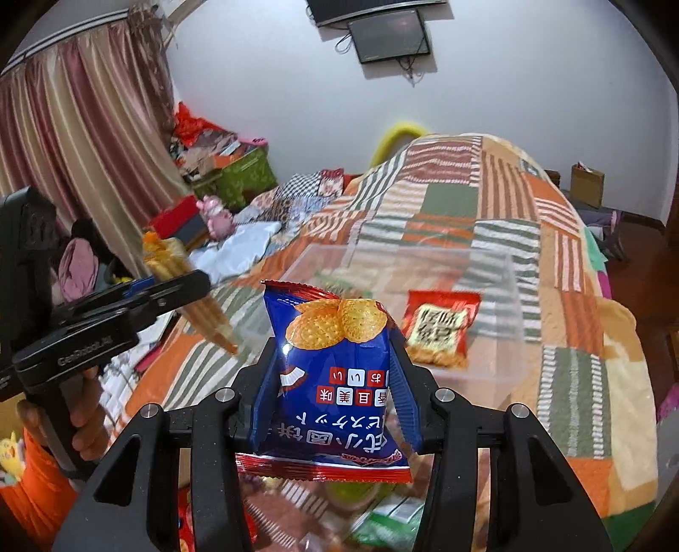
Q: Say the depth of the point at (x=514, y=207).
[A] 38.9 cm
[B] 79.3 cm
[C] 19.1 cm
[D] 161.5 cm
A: [A] 38.9 cm
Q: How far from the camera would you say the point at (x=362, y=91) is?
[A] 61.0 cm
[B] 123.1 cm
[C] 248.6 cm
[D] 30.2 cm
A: [B] 123.1 cm
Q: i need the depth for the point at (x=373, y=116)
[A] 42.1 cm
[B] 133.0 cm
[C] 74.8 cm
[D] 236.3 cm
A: [B] 133.0 cm
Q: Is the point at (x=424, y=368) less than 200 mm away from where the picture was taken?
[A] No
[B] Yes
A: [B] Yes
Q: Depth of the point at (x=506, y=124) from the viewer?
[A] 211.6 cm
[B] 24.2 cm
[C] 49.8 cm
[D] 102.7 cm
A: [D] 102.7 cm
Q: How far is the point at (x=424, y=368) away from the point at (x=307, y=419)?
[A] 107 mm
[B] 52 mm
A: [B] 52 mm
